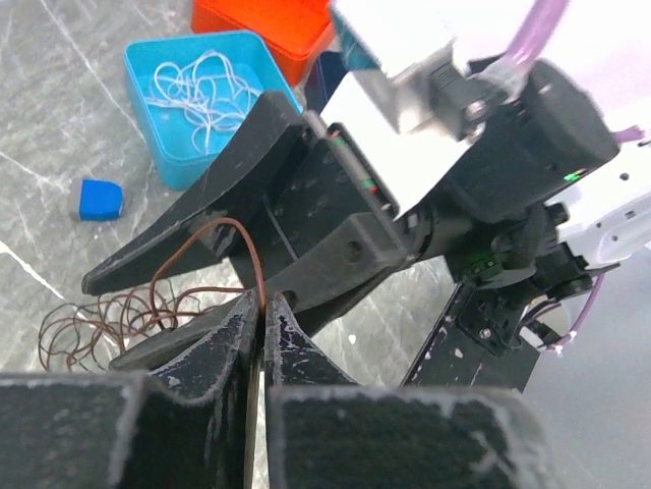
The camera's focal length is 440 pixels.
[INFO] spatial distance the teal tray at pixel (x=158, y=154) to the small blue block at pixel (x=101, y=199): 8.0 cm.
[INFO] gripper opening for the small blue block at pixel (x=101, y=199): 4.5 cm.
